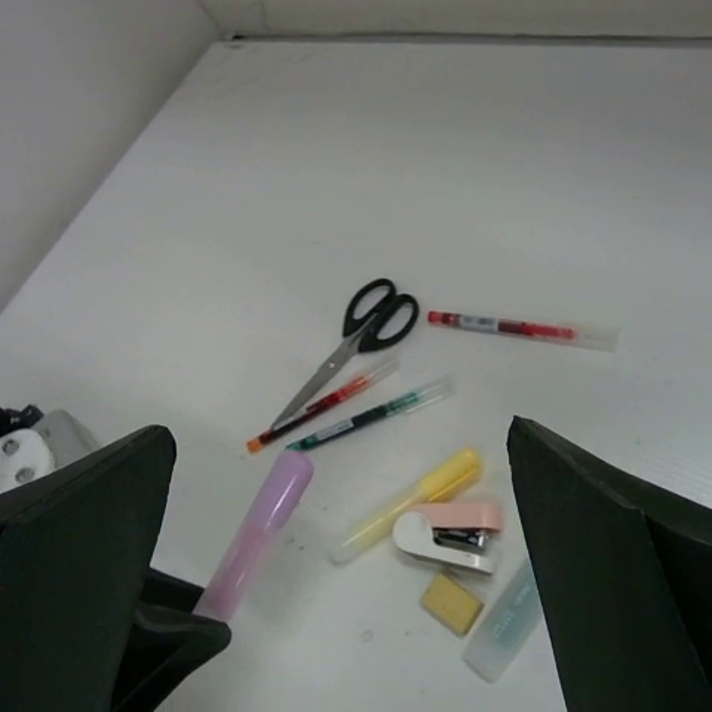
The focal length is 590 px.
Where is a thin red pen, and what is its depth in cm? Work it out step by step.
Location: (521, 328)
Edge pixels: (427, 317), (615, 341)
Size in pixels = √((615 − 427)² + (341 − 317)²) = 190 px
True size ≈ 13.9 cm
Depth = focal length × true size / size in pixels = 590 × 13.9 / 190 = 43.2 cm
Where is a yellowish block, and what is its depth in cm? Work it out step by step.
Location: (454, 602)
Edge pixels: (428, 588), (474, 620)
Size in pixels = √((474 − 428)² + (620 − 588)²) = 56 px
True size ≈ 3.3 cm
Depth = focal length × true size / size in pixels = 590 × 3.3 / 56 = 34.8 cm
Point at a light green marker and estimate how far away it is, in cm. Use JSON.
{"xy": [506, 625], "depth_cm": 33.5}
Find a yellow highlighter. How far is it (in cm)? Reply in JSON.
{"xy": [417, 497], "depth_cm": 38.7}
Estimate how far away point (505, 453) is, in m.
0.394
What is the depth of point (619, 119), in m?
0.486
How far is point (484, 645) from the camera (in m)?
0.339
